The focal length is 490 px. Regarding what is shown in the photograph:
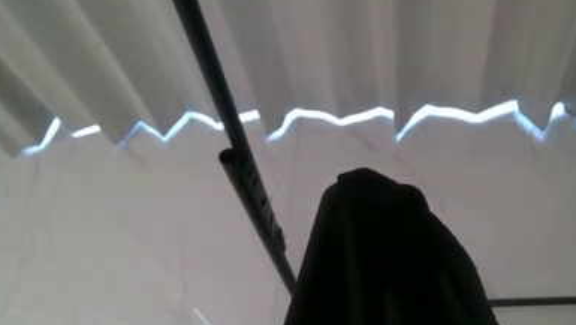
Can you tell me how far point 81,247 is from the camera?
4.801 feet

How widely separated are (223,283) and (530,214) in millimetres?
850

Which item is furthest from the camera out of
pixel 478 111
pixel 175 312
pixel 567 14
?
pixel 478 111

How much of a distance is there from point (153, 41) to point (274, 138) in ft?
1.47

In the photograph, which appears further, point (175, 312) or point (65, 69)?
point (65, 69)

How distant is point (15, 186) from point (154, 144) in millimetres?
478

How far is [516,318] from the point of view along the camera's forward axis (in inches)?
43.84

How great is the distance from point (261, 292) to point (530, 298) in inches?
26.71

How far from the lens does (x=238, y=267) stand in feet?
4.36

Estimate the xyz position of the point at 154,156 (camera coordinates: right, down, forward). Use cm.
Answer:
(-42.2, -1.6, 159.8)

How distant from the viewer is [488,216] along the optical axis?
128.7cm

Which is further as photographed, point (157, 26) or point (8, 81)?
point (8, 81)

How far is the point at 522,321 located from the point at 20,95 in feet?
5.30

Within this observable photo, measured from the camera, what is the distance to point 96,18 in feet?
4.35

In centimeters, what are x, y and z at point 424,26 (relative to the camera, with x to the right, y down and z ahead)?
(34.4, -33.9, 123.3)

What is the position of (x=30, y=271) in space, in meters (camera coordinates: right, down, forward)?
(-0.751, 0.322, 1.445)

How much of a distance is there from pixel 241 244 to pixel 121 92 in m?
0.63

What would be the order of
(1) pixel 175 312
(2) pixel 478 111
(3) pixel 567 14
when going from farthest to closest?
(2) pixel 478 111 → (1) pixel 175 312 → (3) pixel 567 14

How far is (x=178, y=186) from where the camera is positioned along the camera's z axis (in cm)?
152.5

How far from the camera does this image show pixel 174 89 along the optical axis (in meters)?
1.57

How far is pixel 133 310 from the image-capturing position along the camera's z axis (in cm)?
131.4

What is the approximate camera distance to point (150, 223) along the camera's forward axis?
1.46 m

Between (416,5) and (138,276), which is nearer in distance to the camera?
(416,5)
